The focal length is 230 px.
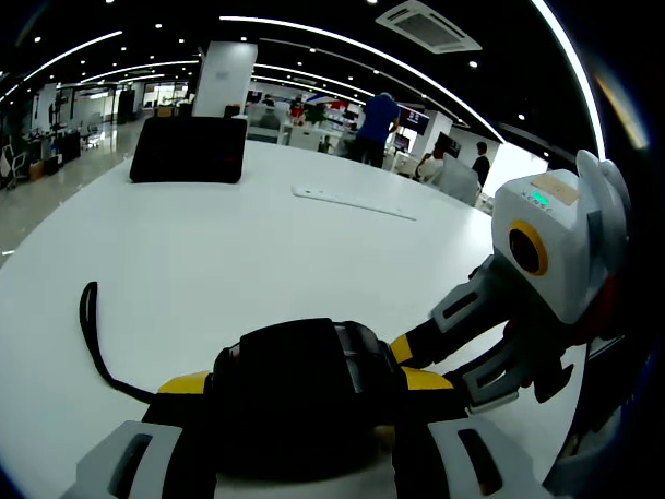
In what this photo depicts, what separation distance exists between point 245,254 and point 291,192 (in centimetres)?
22.9

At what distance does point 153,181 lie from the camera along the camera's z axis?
325 mm

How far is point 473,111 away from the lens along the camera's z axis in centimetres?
413.1

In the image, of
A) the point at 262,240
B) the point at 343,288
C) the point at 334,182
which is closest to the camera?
the point at 343,288

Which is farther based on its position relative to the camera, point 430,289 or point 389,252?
point 389,252

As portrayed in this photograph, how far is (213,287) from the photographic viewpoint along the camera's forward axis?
0.186 meters

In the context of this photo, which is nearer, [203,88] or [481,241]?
[481,241]

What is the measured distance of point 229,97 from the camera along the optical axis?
4.203 metres

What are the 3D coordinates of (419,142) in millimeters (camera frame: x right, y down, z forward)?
(2542, -3080, 5852)

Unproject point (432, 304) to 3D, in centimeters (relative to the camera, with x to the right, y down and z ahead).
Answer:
(12.8, 6.7, 26.9)

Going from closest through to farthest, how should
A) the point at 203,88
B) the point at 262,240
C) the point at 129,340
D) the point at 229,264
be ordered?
the point at 129,340 → the point at 229,264 → the point at 262,240 → the point at 203,88

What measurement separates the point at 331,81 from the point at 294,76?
1042mm

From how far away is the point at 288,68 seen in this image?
4856 millimetres

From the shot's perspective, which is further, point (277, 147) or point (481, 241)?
point (277, 147)

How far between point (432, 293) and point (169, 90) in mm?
6653

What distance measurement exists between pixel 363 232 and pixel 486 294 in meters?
0.264

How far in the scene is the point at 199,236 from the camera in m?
0.240

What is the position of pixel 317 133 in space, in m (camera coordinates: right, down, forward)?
(-0.190, -1.628, 2.976)

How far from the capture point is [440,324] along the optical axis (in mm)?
138

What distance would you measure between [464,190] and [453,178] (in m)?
0.151

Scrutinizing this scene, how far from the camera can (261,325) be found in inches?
6.78

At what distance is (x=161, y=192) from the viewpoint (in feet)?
0.982

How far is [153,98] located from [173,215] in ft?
21.296
